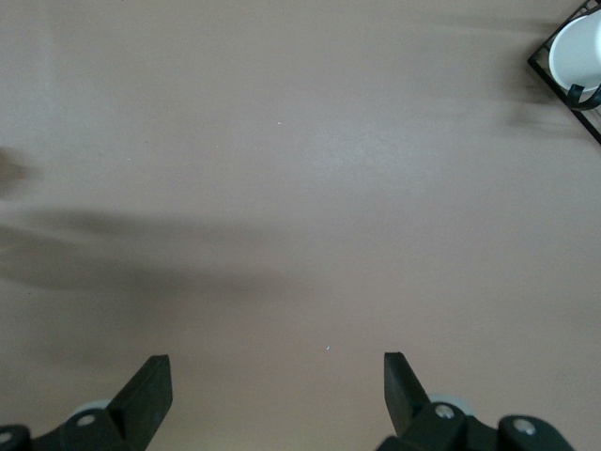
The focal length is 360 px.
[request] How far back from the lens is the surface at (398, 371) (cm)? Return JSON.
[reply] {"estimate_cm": 13.0}
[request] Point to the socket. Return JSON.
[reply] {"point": null}
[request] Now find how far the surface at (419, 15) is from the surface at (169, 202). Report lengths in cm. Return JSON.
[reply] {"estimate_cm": 47.3}
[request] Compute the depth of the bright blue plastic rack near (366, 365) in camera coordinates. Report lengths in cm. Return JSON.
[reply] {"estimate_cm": null}
